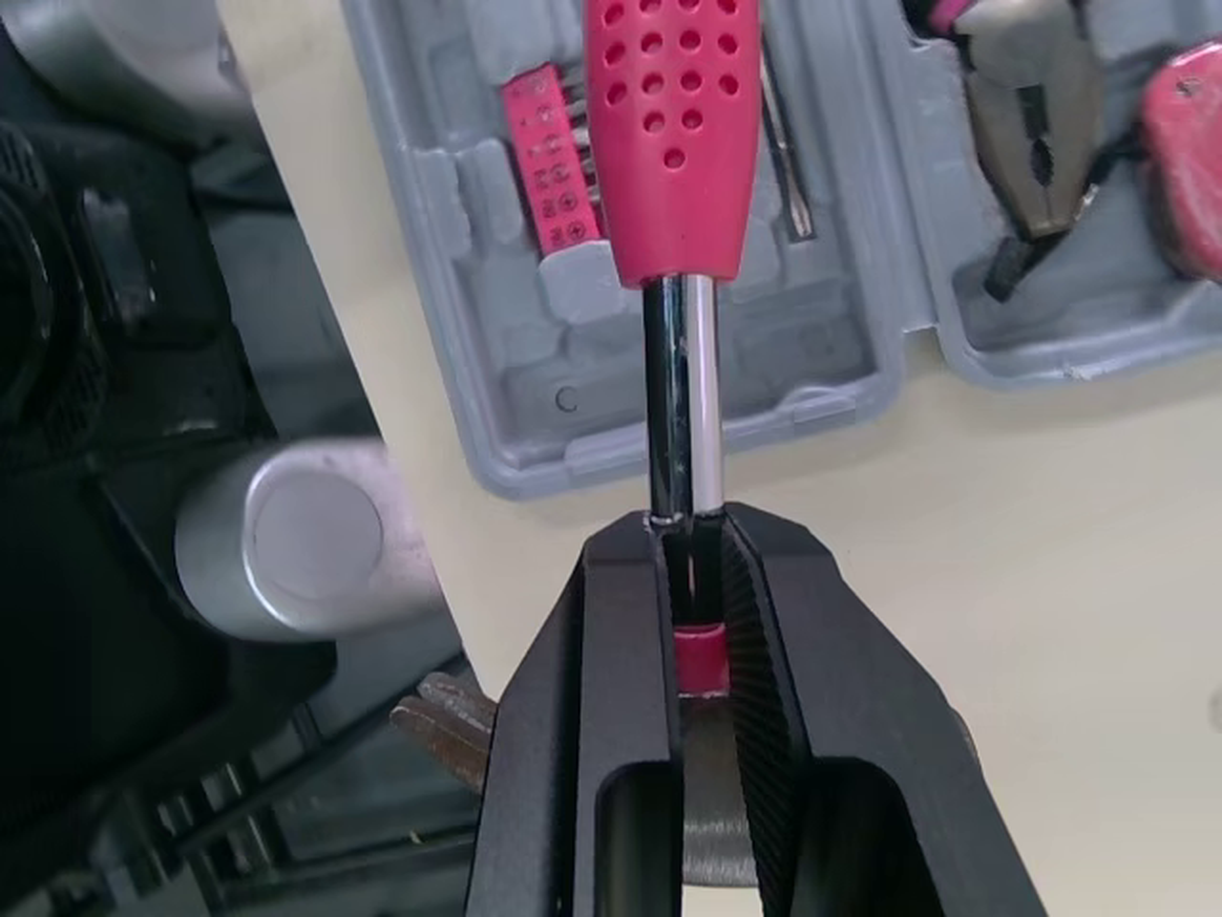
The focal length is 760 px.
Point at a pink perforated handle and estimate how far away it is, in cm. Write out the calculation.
Pixel: (673, 65)
Edges: (592, 143), (757, 143)
Apparent size = 757 - 592 = 165 px
Actual size ≈ 2.2 cm
Distance = focal length × actual size / apparent size = 760 × 2.2 / 165 = 10.1 cm
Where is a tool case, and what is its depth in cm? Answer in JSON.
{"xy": [537, 335], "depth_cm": 21.4}
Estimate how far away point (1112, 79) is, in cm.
17.3
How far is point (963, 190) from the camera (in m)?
0.181
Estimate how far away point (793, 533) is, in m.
0.086
